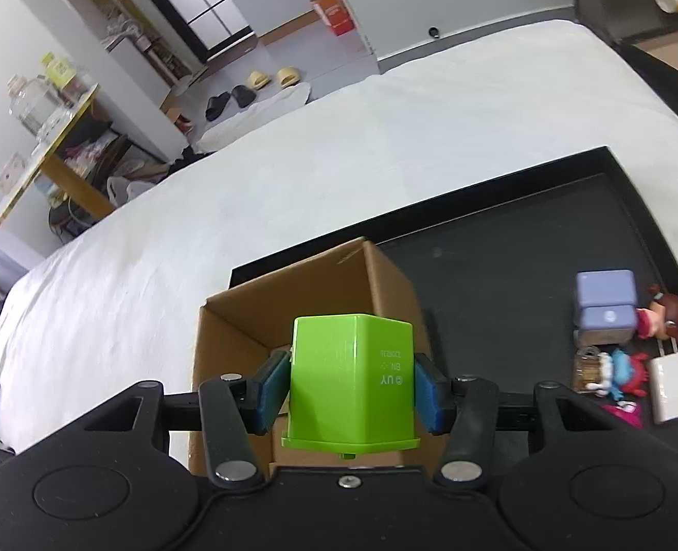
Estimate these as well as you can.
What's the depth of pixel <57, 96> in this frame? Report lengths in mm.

Depth: 774 mm.

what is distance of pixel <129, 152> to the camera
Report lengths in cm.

Estimated at 160.0 cm.

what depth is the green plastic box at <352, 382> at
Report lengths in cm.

11.4 cm or so.

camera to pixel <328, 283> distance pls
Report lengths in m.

The camera is 0.291 m from pixel <328, 283>.

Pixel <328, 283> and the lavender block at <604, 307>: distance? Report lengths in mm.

About 203 mm.

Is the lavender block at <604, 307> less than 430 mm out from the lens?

yep

